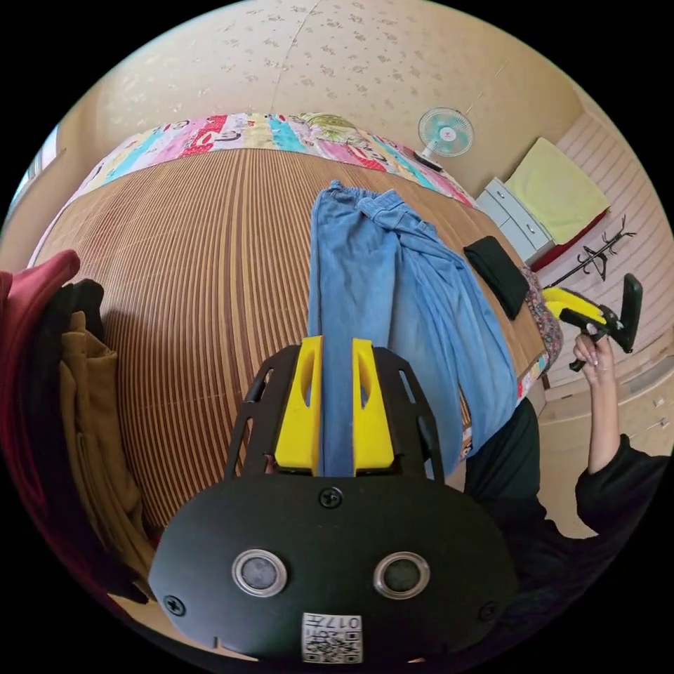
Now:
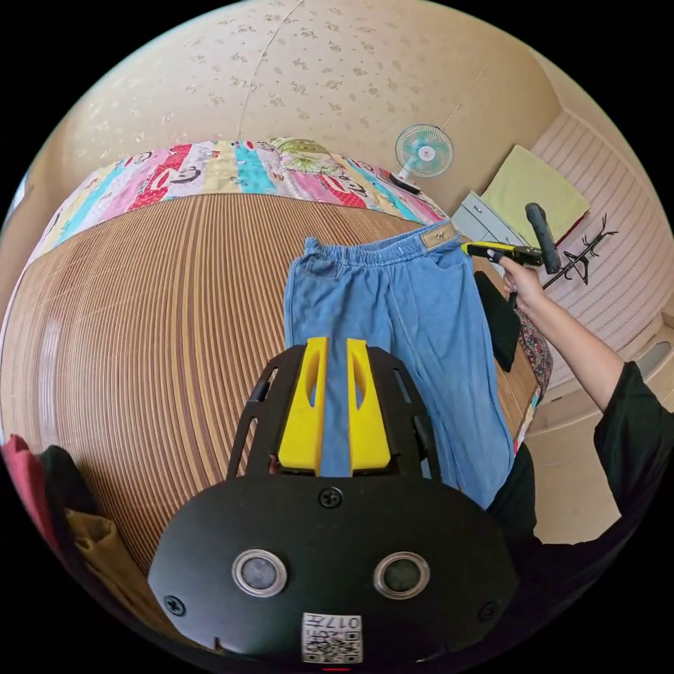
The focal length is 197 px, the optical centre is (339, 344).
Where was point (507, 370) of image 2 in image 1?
[513, 318]
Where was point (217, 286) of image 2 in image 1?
[261, 201]
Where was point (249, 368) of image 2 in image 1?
[282, 247]
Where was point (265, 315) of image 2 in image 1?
[298, 220]
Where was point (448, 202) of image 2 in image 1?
[473, 186]
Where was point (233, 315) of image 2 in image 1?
[273, 217]
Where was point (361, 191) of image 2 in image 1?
[383, 160]
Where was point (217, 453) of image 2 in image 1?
[244, 296]
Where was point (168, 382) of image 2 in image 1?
[213, 251]
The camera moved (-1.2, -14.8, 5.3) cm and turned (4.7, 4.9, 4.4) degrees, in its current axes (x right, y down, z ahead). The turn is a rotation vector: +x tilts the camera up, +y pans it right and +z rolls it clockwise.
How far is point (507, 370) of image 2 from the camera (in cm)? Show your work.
Match in image 1: (513, 318)
Lens distortion: too large to triangulate
Depth ≈ 44.4 cm
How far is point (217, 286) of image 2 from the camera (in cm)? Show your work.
Match in image 1: (261, 201)
Lens distortion: too large to triangulate
Depth ≈ 25.5 cm
